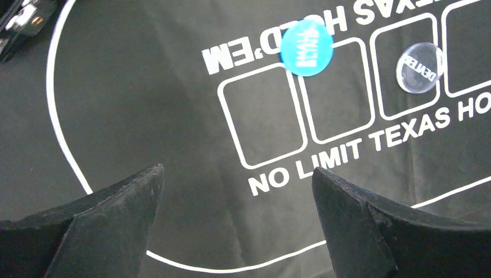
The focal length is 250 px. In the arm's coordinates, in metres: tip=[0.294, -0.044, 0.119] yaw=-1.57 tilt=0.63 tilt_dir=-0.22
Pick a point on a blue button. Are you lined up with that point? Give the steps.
Blue button: pixel (306, 47)
Spot straight below the gripper: (221, 132)
Gap right in the picture ≈ 0.079 m
Gap up in the picture ≈ 0.080 m
Picture right, in the arm's axes = (cos(yaw), sin(yaw)) = (cos(-1.57), sin(-1.57)) = (0.001, -1.000)
Picture up, in the arm's axes = (-sin(yaw), cos(yaw)) = (1.000, 0.001)
Move = gap right * picture right + gap up * picture up = 0.079 * (0.001, -1.000) + 0.080 * (1.000, 0.001) = (0.080, -0.079) m
Goal = tip + move = (0.294, -0.044) + (0.080, -0.079) = (0.374, -0.123) m
Distance to move = sqrt(0.080^2 + (-0.079)^2) = 0.112 m
Lined up (within 0.02 m)? 0.112 >= 0.02, so no
